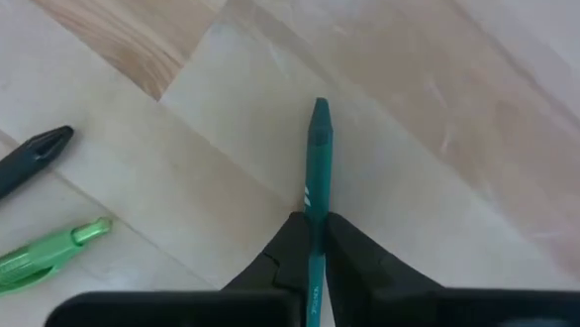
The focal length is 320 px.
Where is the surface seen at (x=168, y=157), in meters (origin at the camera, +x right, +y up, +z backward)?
(-0.038, 0.002, -0.100)

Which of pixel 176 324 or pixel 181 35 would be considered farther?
pixel 181 35

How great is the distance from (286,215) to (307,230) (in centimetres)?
1.6

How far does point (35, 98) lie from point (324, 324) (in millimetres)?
120

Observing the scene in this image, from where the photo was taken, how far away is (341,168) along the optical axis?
3.97 inches

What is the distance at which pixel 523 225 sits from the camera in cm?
10.5

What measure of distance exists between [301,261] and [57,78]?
0.294ft

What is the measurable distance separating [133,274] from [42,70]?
71 mm

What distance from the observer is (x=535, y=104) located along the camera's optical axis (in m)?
0.096

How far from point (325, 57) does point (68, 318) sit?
0.273 ft

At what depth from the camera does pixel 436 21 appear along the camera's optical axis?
0.299 ft

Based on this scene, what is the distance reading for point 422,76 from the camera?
0.310 feet

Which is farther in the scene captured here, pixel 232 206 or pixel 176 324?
pixel 232 206

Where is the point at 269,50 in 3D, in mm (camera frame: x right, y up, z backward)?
(-6, 33, -93)

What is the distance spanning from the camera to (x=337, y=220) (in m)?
0.097

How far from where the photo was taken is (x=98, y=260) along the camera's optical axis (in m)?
0.108

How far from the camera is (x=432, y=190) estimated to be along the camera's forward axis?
0.336 ft

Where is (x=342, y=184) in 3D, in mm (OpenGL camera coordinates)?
(17, -7, -102)

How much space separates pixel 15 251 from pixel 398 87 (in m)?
0.136

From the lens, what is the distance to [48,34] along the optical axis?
9.2cm
